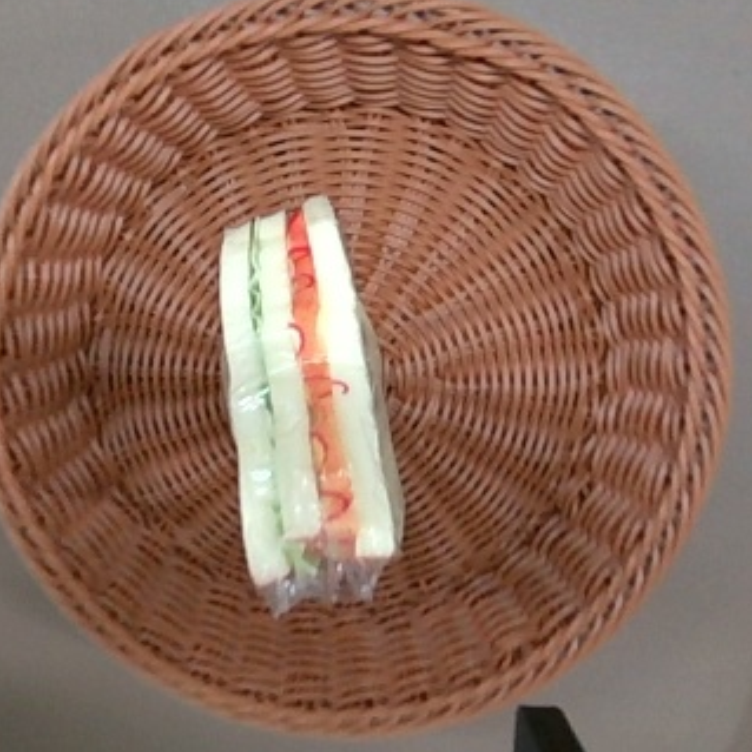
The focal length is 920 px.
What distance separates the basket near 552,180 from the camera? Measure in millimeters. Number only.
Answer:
364
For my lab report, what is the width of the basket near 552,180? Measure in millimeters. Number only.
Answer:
287
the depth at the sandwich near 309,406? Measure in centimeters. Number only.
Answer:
30.5
